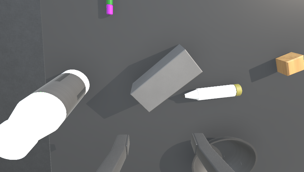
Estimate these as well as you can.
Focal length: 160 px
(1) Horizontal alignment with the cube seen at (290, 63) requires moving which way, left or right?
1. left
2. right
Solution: 2
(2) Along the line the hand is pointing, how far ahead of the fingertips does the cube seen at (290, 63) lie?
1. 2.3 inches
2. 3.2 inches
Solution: 2
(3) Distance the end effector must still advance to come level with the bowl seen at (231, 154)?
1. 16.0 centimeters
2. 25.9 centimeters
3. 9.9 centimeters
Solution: 3
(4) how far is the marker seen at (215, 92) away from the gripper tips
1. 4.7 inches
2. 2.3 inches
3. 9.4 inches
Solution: 1
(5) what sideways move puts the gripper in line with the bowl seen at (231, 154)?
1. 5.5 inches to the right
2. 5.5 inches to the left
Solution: 1
